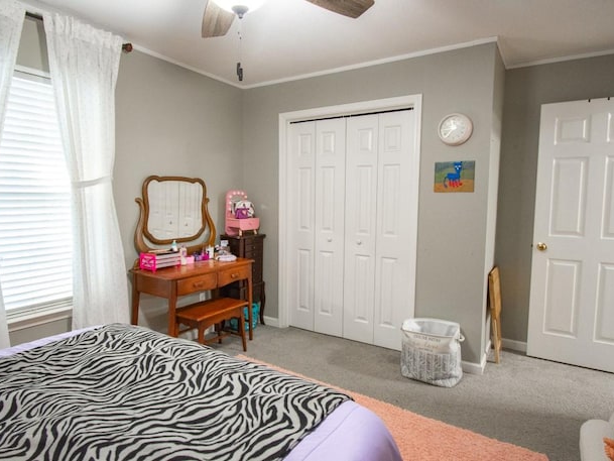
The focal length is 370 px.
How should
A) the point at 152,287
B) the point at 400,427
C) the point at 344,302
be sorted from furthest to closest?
the point at 344,302 > the point at 152,287 > the point at 400,427

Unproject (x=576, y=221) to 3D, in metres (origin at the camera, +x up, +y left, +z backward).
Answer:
(0.07, -2.20, -2.97)

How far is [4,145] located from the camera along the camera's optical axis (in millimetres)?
2196

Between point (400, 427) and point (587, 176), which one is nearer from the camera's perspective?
point (400, 427)

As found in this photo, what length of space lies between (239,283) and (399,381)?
1.68 metres

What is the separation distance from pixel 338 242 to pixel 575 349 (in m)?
2.17

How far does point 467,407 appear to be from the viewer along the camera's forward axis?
241 centimetres

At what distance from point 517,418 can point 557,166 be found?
6.55 feet

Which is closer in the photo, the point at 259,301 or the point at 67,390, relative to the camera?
the point at 67,390

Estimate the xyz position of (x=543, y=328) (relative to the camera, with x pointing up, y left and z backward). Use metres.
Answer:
(-0.84, -2.04, -3.13)

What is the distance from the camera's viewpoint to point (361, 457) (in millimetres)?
1088

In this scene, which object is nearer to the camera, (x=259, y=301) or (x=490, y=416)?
(x=490, y=416)

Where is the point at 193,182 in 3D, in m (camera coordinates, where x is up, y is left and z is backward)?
(0.44, 1.04, -3.37)

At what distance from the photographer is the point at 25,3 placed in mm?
2205

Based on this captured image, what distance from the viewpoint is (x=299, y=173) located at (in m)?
3.71

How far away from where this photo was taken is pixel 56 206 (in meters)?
2.44

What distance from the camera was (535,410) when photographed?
92.9 inches

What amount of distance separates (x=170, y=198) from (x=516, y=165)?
3.05 meters

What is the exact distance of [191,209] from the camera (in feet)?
11.1

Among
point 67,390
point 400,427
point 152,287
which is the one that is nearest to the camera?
point 67,390

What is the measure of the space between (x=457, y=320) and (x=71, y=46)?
335 cm

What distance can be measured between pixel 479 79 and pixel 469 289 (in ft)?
5.25

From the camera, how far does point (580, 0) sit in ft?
6.93
